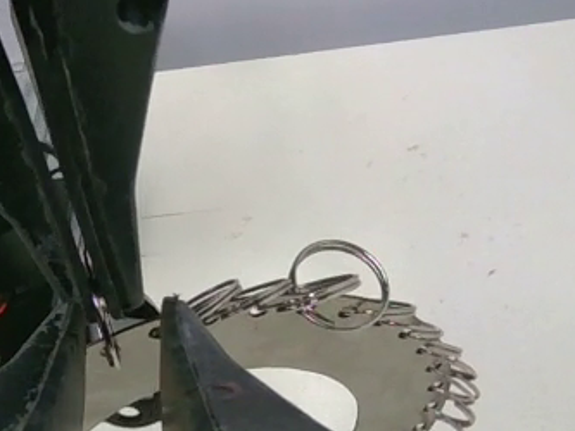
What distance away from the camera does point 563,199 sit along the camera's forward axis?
0.545 meters

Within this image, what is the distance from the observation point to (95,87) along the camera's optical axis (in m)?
0.110

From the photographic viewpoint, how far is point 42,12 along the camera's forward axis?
98 mm

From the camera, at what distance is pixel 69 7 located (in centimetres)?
9.6

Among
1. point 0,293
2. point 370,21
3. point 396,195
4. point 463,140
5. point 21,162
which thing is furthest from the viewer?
point 370,21

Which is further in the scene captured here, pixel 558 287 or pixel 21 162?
pixel 558 287

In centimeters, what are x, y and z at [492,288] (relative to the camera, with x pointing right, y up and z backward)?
(12.1, -4.5, -48.9)

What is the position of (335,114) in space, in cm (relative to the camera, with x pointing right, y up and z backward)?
(3.6, 8.2, -63.2)

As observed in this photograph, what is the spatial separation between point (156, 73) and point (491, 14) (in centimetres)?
32.3

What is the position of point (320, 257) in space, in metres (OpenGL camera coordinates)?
(0.019, -0.028, -0.514)

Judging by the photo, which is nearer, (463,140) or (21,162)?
(21,162)

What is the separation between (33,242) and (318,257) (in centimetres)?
38.8

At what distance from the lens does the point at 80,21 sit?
98mm

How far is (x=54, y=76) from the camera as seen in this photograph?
0.353 feet

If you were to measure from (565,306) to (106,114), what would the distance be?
16.22 inches

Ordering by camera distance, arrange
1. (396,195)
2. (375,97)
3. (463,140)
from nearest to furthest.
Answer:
1. (396,195)
2. (463,140)
3. (375,97)

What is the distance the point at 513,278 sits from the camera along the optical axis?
1.623 feet

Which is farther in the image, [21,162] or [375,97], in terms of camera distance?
[375,97]

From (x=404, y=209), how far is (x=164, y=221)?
0.556 ft

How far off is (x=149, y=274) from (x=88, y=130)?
399 mm

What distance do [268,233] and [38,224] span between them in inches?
15.95

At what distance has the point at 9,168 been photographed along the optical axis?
116 mm

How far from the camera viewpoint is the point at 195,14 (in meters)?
0.728
